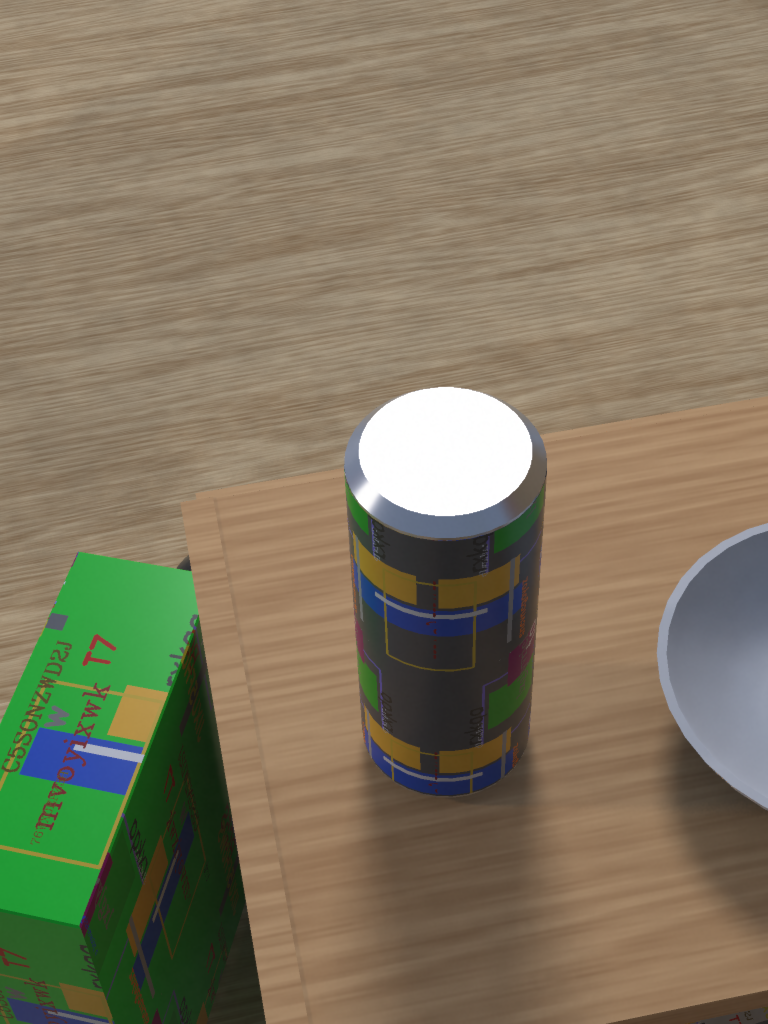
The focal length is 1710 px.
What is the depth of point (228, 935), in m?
0.808
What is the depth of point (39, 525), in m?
1.797
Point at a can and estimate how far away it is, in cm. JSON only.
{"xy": [445, 585], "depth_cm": 44.4}
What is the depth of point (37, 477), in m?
1.841
